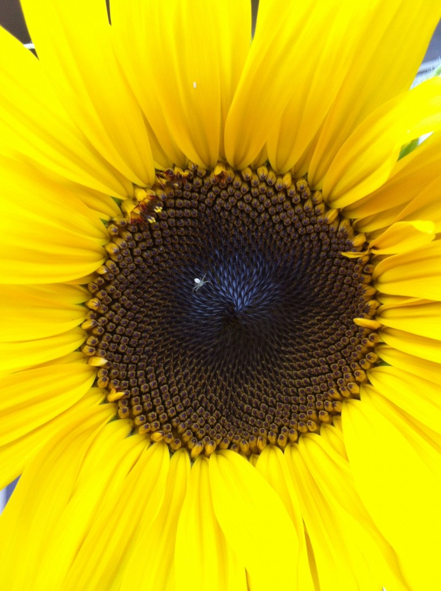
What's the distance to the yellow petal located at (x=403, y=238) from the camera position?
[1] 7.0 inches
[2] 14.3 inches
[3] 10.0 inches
[3] 10.0 inches
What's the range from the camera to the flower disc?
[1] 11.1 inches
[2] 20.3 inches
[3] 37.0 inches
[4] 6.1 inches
[1] 11.1 inches
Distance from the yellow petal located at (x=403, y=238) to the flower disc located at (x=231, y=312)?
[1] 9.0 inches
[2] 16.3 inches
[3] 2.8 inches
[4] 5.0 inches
[3] 2.8 inches
